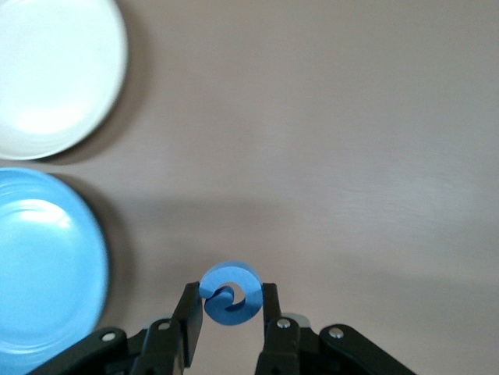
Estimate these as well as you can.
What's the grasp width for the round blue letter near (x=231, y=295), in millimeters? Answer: 29 millimeters
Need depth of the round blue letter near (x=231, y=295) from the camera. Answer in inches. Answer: 5.8 inches
